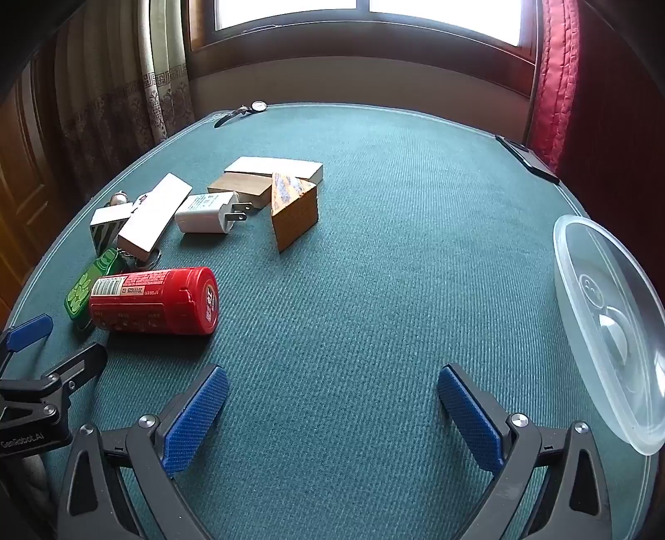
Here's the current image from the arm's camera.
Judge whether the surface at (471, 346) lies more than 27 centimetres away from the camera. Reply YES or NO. NO.
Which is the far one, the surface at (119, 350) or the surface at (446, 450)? The surface at (119, 350).
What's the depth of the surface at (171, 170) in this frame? 26.1 centimetres.
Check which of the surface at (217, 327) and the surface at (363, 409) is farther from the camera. The surface at (217, 327).
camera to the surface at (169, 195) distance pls 17.8 centimetres.
